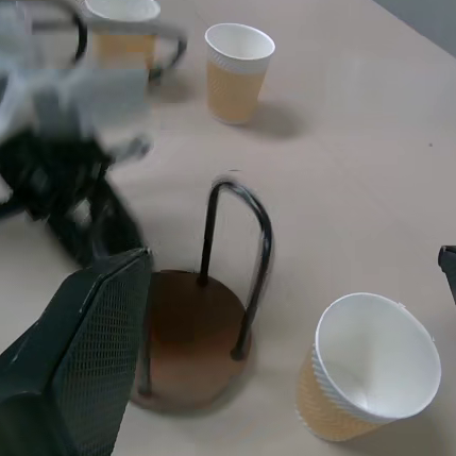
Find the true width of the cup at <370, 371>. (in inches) roughly 3.5 inches
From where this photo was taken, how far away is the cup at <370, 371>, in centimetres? roughly 29.1 centimetres
